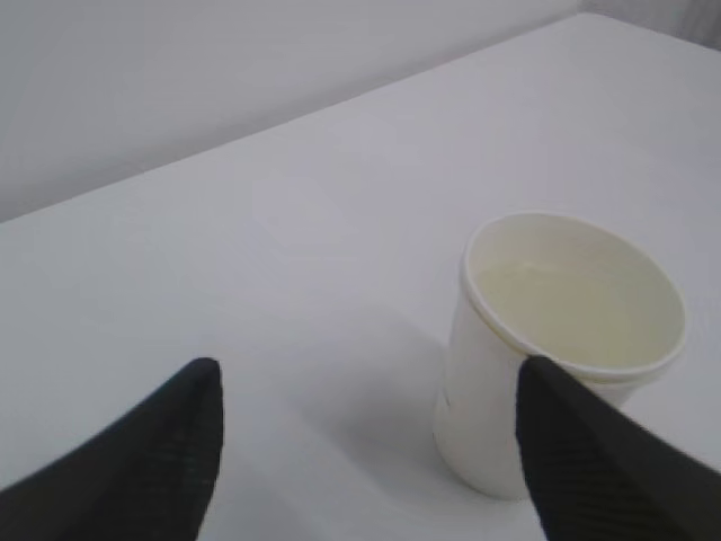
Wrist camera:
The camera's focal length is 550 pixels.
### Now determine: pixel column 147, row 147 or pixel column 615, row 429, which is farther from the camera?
pixel column 147, row 147

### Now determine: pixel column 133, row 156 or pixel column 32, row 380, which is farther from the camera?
pixel column 133, row 156

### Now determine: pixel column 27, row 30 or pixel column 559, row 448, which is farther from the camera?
pixel column 27, row 30

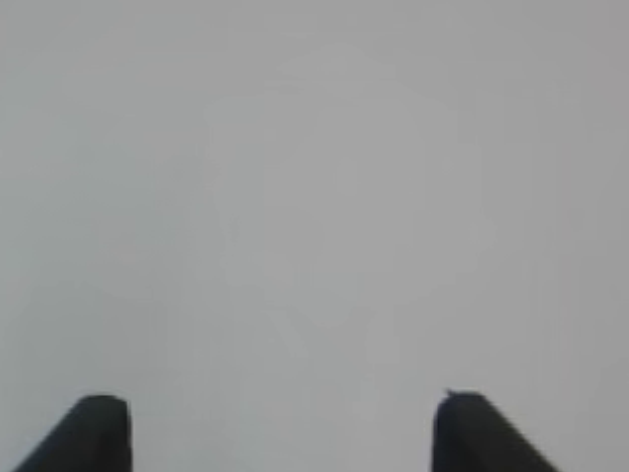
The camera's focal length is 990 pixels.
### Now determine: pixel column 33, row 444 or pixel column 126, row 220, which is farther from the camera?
pixel column 126, row 220

